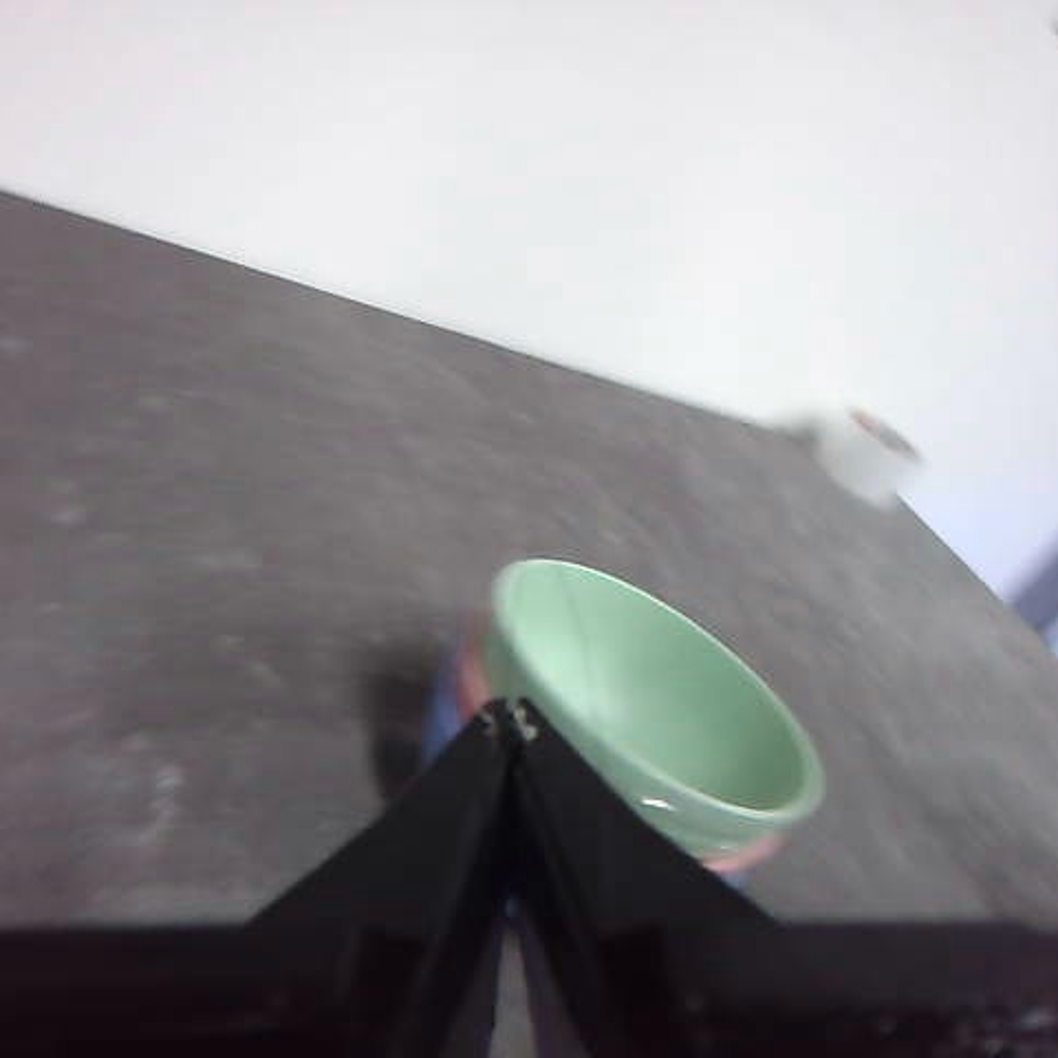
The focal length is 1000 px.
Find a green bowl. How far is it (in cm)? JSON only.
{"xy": [655, 704], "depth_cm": 47.3}
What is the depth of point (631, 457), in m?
0.877
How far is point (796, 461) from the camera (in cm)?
108.5
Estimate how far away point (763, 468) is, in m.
1.021
